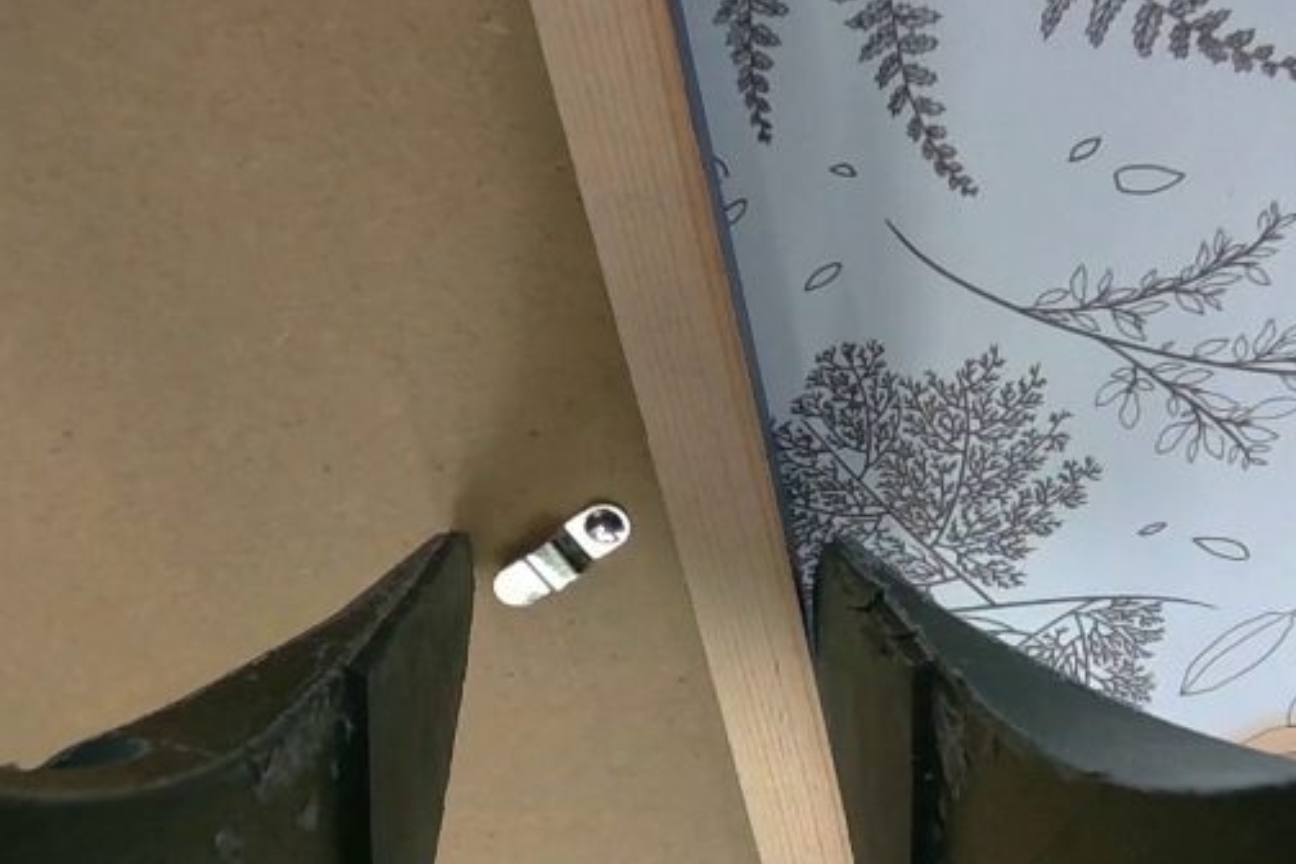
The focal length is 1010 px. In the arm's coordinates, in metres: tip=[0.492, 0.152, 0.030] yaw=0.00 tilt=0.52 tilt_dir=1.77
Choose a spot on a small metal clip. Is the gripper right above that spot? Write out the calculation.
Small metal clip: pixel (597, 531)
Where the gripper would land: (644, 539)
Offset right in the picture ≈ -0.007 m
Offset up in the picture ≈ 0.002 m
Picture right, in the arm's axes = (cos(yaw), sin(yaw)) = (cos(0.00), sin(0.00)) = (1.000, 0.000)
Picture up, in the arm's axes = (-sin(yaw), cos(yaw)) = (0.000, 1.000)
Move = offset right × picture right + offset up × picture up = -0.007 × (1.000, 0.000) + 0.002 × (0.000, 1.000) = (-0.007, 0.002) m
Target = tip + move = (0.492, 0.152) + (-0.007, 0.002) = (0.485, 0.154) m
Distance to move = √((-0.007)² + 0.002²) = 0.007 m
Lined up (within 0.02 m)? 0.007 < 0.02, so yes
